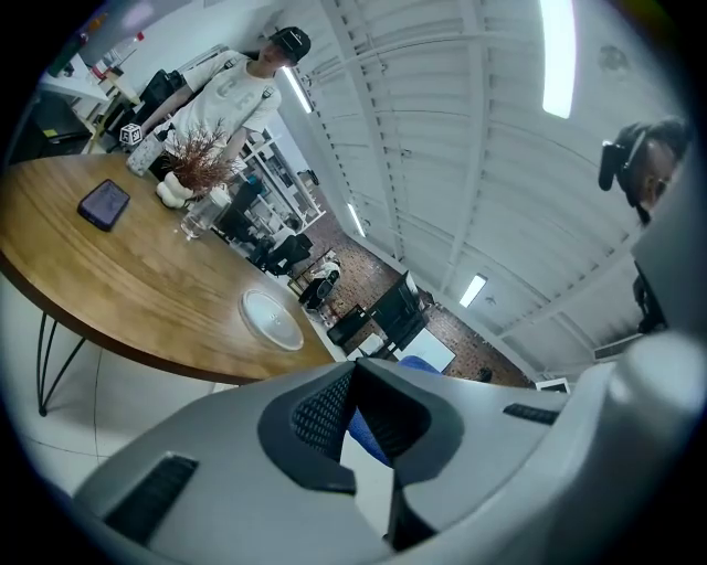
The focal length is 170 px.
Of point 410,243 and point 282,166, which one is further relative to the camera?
point 410,243

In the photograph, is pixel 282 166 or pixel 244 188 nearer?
pixel 244 188

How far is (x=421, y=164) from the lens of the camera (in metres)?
1.986

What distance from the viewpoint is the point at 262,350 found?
0.346m

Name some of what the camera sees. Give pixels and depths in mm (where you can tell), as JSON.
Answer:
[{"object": "person", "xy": [238, 89]}, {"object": "plate", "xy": [273, 319], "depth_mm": 492}]

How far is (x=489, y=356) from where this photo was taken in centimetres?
297.0

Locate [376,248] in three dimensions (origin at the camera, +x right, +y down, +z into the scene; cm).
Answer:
(61.0, -89.5, 497.6)

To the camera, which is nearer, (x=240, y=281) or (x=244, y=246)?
(x=240, y=281)

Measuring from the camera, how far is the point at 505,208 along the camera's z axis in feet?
4.879

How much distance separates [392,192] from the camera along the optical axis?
114.89 inches

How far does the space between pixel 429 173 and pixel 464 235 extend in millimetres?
1053

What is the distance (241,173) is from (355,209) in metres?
2.575

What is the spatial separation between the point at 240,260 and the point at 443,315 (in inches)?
162.43

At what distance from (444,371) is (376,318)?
2.473 metres

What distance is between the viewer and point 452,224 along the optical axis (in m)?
2.411

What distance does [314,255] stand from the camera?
542.4cm

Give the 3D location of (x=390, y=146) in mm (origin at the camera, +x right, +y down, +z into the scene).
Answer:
(516, -1986, 2086)

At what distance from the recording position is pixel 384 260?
4.752 meters
